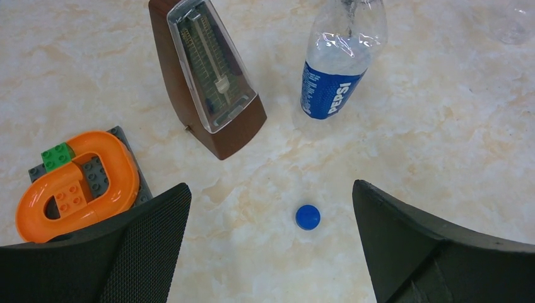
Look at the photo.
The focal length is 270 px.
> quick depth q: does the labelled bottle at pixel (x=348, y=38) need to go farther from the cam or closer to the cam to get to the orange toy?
farther
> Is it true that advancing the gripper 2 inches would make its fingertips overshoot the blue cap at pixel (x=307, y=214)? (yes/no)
no
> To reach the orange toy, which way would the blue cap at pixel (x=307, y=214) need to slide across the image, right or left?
left
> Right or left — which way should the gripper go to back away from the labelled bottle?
left
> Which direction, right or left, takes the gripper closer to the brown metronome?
left
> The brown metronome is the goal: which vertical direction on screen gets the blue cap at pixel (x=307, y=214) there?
up
